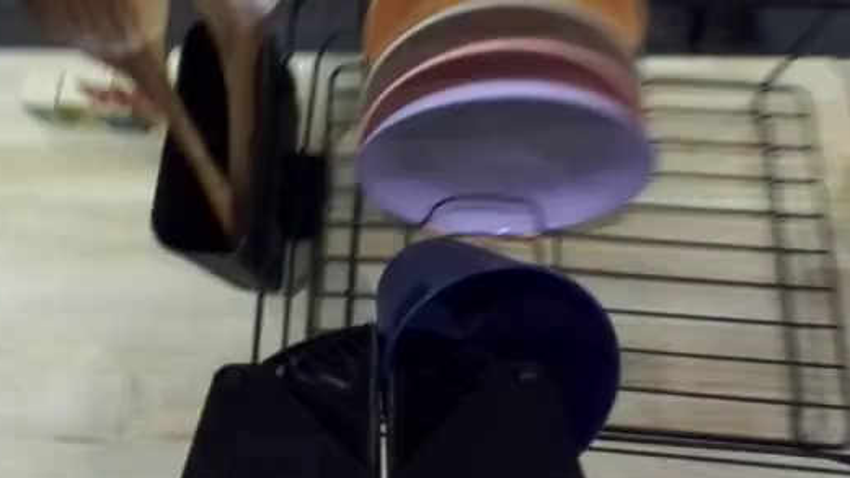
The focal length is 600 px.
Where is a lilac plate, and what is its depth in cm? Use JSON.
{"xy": [509, 157], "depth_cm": 38.2}
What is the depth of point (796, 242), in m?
0.447
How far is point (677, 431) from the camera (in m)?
0.411
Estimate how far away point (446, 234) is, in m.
0.443
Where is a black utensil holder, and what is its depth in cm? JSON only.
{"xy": [245, 258], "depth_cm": 33.4}
